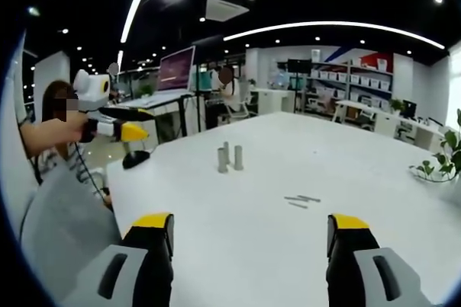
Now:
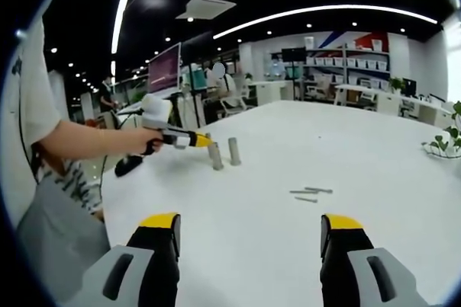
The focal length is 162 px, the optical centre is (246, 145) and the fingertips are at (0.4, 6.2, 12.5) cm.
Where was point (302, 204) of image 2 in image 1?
[295, 209]
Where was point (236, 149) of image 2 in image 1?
[241, 156]
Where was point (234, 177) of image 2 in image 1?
[236, 180]
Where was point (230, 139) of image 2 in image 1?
[237, 146]
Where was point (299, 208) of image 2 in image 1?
[292, 212]
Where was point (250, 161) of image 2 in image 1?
[252, 167]
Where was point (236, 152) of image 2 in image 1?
[240, 159]
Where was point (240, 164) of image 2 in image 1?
[242, 169]
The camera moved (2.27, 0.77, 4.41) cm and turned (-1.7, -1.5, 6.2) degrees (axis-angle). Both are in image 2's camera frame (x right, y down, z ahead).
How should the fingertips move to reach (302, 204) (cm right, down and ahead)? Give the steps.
In image 1: (295, 209)
Lens distortion: small
Corrected for the turn = (295, 209) rotated by (1.7, 1.5, -6.2) degrees = (305, 198)
Disparity in y = 198 − 204 = -6 px, too small to triangulate
Estimated depth ≈ 24.0 cm
Right of the camera ≈ 9.3 cm
Down from the camera ≈ 9.8 cm
Offset = (right, down, depth) − fingertips = (9.3, 9.8, 24.0) − (0.4, 6.2, 12.5) = (8.9, 3.6, 11.5) cm
Would closing now pinch that exact spot? no
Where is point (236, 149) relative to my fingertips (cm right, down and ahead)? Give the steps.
In image 1: (241, 156)
Lens distortion: small
Corrected for the turn = (241, 156) rotated by (1.7, 1.5, -6.2) degrees = (246, 151)
Disparity in x = 246 − 236 = 10 px
Pixels from centre = 246 − 246 = 0 px
Depth = (focal length × move right − pixels from centre × move ahead) ÷ disparity = (162 × 2.27 − 0 × 4.41) ÷ 10 = (367.74 − 0) ÷ 10 = 367.74 ÷ 10 = 36.8 cm
Right of the camera ≈ -2.1 cm
Down from the camera ≈ 1.1 cm
Offset = (right, down, depth) − fingertips = (-2.1, 1.1, 36.8) − (0.4, 6.2, 12.5) = (-2.5, -5.1, 24.3) cm
Would closing now pinch that exact spot? no
